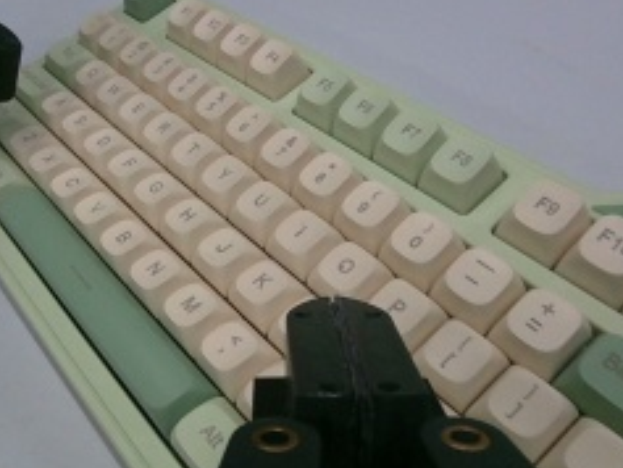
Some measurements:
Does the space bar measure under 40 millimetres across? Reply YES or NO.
YES

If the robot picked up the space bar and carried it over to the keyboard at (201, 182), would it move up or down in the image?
up

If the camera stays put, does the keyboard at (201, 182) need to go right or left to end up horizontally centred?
right

